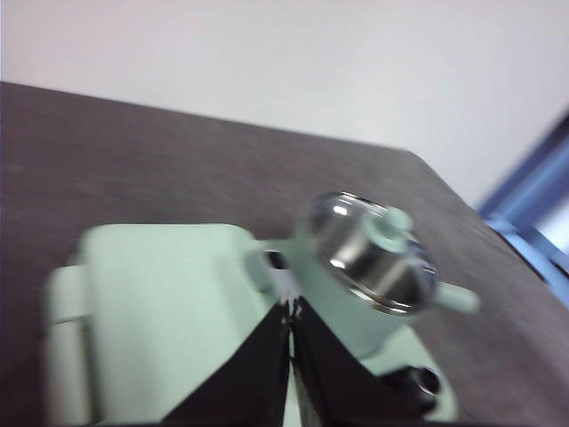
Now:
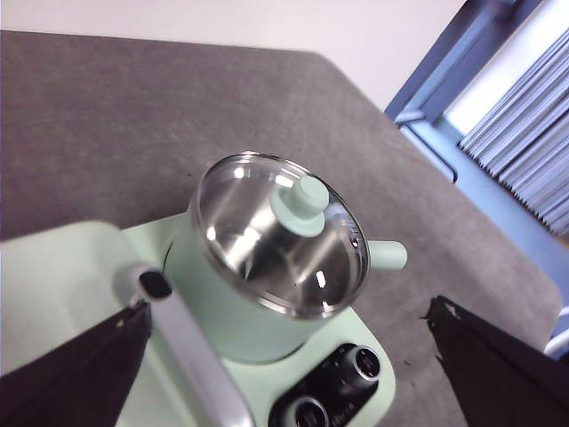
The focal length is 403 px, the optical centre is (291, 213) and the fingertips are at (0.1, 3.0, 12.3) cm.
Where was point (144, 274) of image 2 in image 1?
[270, 253]
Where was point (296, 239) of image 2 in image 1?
[381, 255]
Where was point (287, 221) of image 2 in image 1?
[375, 240]
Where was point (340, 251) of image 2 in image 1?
[414, 273]
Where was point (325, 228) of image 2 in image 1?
[404, 253]
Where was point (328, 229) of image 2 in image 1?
[406, 255]
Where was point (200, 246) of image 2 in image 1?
[308, 249]
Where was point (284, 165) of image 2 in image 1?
[374, 208]
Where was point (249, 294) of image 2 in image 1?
[342, 282]
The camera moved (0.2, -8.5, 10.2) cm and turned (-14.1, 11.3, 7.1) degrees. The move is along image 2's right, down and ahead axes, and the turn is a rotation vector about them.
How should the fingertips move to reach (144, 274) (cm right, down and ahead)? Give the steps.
Match in image 1: (270, 253)
Lens distortion: small
With the camera's turn undone = (270, 253) rotated by (14.1, -11.3, -7.1) degrees = (187, 160)
Disparity in y = 160 − 274 = -114 px
Pixels from centre = 160 − 213 = -53 px
Depth = (focal length × move down − pixels from centre × move ahead) ÷ disparity = (403 × (-8.5) − (-53) × 10.2) ÷ (-114) = (-3425.5 − (-540.6)) ÷ (-114) = -2884.9 ÷ (-114) = 25.3 cm
Right of the camera = (x − centre x) × depth ÷ focal length = (144 − 291) × 25.3 ÷ 403 = -9.2 cm
Down from the camera = (y − centre y) × depth ÷ focal length = (274 − 213) × 25.3 ÷ 403 = 3.8 cm
From the fingertips = (right, down, depth) − fingertips = (-9.2, 3.8, 25.3) − (0.1, 3.0, 12.3) = (-9.3, 0.8, 13.0) cm
Between the fingers? no
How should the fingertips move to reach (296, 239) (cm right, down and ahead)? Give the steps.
Match in image 1: (381, 255)
Lens distortion: small
With the camera's turn undone = (381, 255) rotated by (14.1, -11.3, -7.1) degrees = (298, 149)
Disparity in y = 149 − 239 = -90 px
Pixels from centre = 149 − 213 = -64 px
Depth = (focal length × move down − pixels from centre × move ahead) ÷ disparity = (403 × (-8.5) − (-64) × 10.2) ÷ (-90) = (-3425.5 − (-652.8)) ÷ (-90) = -2772.7 ÷ (-90) = 30.8 cm
Right of the camera = (x − centre x) × depth ÷ focal length = (296 − 291) × 30.8 ÷ 403 = 0.4 cm
Down from the camera = (y − centre y) × depth ÷ focal length = (239 − 213) × 30.8 ÷ 403 = 2.0 cm
From the fingertips = (right, down, depth) − fingertips = (0.4, 2.0, 30.8) − (0.1, 3.0, 12.3) = (0.3, -1.0, 18.5) cm
Between the fingers? no
